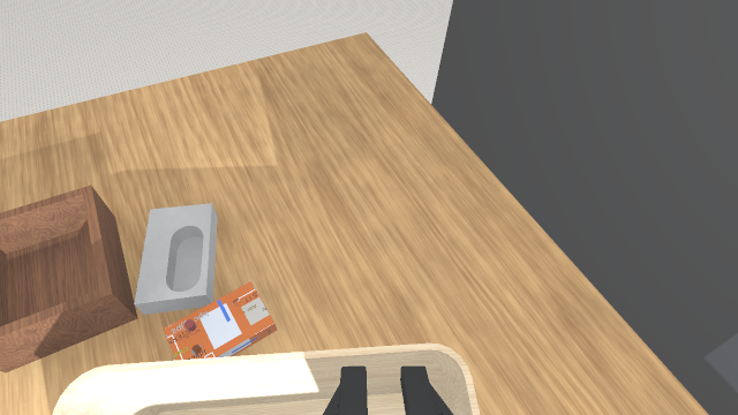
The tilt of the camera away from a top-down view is 37 deg.
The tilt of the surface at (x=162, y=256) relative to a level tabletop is 1 deg.
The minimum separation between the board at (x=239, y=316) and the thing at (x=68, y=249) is 0.036m.
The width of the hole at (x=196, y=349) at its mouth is 0.008m.
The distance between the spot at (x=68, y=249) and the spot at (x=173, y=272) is 0.107m.
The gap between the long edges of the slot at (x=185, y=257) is 0.030m.
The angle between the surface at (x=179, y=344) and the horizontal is 0 deg.
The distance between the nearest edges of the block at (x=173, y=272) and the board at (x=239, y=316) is 0.006m.
